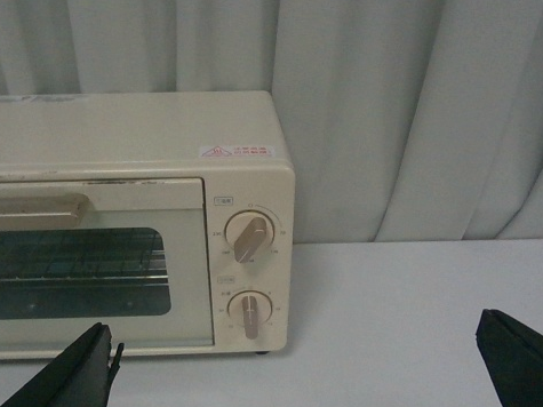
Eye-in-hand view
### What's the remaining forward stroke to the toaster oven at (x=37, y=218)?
17 centimeters or so.

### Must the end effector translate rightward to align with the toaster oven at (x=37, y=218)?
no

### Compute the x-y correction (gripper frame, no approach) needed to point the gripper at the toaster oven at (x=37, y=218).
It's 14 centimeters left and 7 centimeters down.

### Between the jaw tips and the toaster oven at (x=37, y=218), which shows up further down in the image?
The jaw tips are further down in the image.

